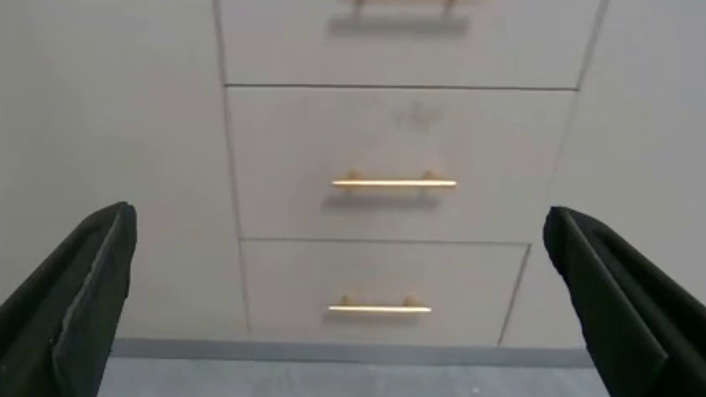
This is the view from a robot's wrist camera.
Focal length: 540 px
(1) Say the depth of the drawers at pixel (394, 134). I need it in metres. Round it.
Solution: 0.65 m.
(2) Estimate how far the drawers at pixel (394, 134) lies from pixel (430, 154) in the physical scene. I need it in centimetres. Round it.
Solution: 5 cm.
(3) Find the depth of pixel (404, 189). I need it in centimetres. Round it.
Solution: 68 cm.
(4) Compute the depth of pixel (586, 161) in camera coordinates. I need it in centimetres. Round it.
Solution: 68 cm.
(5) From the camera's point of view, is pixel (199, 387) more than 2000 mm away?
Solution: No.
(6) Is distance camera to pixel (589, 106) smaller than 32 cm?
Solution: No.
